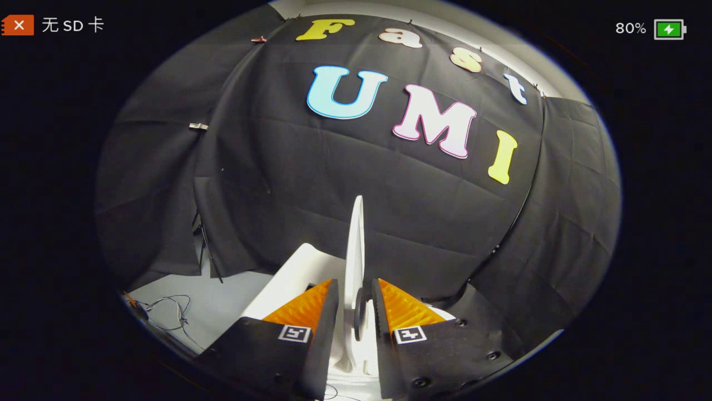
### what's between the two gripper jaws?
an upright, thin white object

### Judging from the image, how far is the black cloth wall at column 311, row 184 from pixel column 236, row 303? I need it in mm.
1060

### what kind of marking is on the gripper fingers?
Each finger has a square black and white fiducial-style tag.

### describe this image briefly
A fisheye view from a gripper shows its two jaws around an upright white object, with a black cloth backdrop carrying colourful letters behind.

